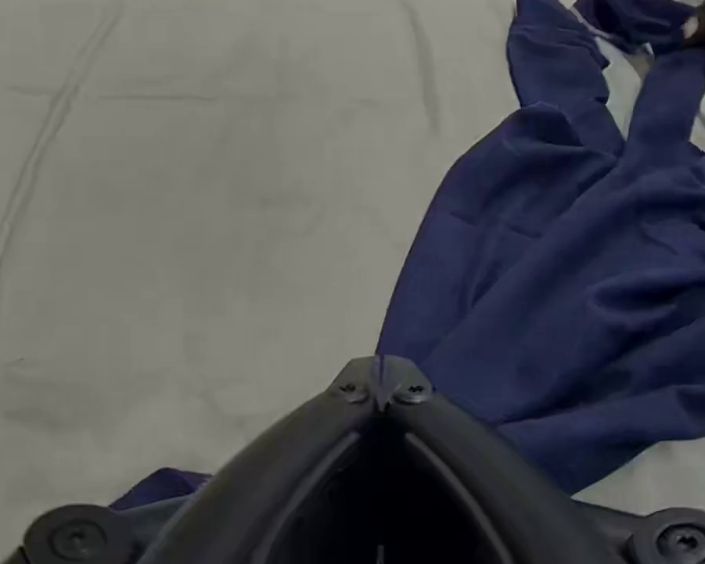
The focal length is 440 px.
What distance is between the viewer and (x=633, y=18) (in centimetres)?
37.3

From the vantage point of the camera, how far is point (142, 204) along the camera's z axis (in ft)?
0.823

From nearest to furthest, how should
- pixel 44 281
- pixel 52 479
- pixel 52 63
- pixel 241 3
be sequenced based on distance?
pixel 52 479 < pixel 44 281 < pixel 52 63 < pixel 241 3

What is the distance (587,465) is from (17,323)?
306 mm

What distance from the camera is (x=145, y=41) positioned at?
318mm

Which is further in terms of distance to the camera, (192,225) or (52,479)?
(192,225)

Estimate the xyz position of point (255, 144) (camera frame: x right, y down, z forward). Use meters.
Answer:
(-0.066, -0.089, 0.281)

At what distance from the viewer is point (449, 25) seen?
378mm

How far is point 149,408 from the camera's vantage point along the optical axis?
20.3cm

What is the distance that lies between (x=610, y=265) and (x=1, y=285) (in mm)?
365

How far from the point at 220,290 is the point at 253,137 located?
11.3cm

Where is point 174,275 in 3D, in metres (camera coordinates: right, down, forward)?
(-0.097, 0.000, 0.234)

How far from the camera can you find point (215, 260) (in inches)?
9.52

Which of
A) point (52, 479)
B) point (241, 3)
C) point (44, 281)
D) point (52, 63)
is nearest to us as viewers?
point (52, 479)

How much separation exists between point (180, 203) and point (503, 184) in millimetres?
205

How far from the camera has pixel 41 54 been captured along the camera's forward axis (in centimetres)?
29.9

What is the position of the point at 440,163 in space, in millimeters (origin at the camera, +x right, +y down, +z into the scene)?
(60, -80, 292)

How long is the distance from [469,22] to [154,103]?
0.320 meters

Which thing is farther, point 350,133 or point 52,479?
point 350,133

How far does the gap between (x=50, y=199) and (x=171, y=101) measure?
0.372 ft

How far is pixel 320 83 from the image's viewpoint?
12.45 inches

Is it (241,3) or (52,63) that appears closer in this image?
(52,63)

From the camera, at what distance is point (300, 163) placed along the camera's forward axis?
0.278m
